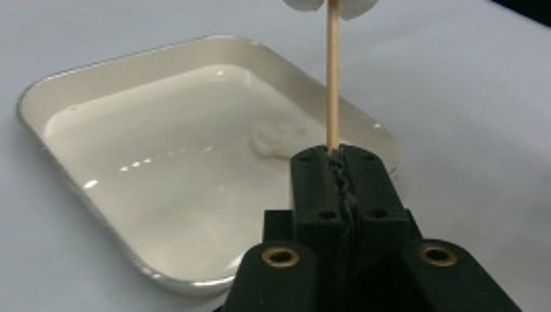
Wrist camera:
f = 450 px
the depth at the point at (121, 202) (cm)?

20.0 centimeters

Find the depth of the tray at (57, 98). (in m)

0.232 meters

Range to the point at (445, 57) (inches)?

14.8 inches

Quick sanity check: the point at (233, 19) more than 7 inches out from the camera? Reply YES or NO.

YES

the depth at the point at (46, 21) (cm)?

30.4 centimeters

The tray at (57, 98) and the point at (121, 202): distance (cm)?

7.4 centimeters

